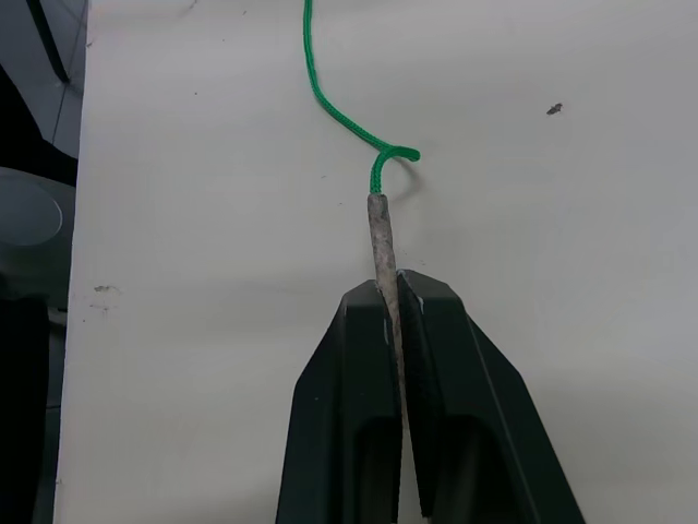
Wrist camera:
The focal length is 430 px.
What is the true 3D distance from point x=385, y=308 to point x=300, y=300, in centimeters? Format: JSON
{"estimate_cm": 4.2}
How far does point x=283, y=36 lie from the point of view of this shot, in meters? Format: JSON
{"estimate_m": 0.147}
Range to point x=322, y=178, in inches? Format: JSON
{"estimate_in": 4.9}
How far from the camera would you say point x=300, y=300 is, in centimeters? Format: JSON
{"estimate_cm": 11.2}
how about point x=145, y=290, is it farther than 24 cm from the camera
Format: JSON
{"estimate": false}
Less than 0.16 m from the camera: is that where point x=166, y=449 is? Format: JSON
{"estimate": true}
